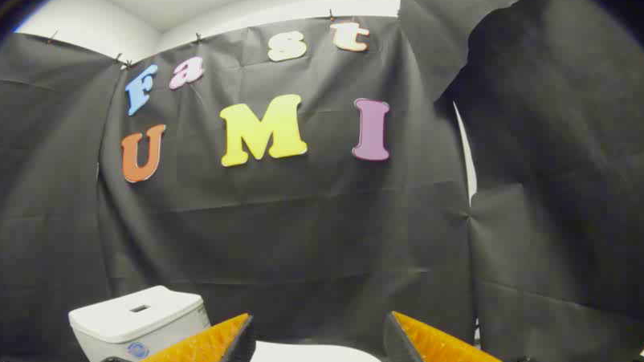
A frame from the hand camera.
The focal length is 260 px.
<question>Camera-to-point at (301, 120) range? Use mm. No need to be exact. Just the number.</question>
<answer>1129</answer>
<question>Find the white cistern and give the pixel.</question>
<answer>(138, 324)</answer>
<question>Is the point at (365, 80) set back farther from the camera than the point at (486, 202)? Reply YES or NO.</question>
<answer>YES.</answer>
